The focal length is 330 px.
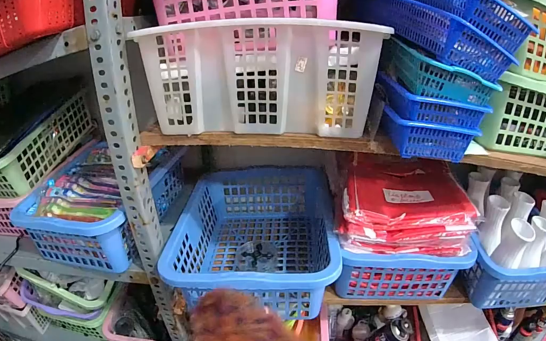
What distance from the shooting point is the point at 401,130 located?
15.50 inches

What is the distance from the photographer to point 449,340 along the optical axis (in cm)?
71.0

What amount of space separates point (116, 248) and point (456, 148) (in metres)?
0.587

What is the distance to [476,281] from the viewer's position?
574 millimetres

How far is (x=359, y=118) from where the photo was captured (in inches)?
17.34

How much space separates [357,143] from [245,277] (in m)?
0.264

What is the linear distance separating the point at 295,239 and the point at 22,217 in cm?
63.8

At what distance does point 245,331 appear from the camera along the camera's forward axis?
0.856ft

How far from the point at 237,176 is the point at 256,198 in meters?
0.078

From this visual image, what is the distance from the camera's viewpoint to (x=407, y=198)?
0.599m

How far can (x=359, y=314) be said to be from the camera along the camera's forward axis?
2.917 ft

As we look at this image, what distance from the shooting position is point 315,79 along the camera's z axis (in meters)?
0.421

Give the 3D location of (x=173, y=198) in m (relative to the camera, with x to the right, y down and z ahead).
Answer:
(-0.248, 0.067, 0.786)

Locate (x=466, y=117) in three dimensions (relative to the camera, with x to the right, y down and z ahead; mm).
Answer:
(251, -79, 369)

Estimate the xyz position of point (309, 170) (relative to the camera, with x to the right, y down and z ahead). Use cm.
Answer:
(9.6, -0.2, 86.2)

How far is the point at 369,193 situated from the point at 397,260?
0.144 m

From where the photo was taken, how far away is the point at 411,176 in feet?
2.178

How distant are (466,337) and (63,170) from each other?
3.888 feet
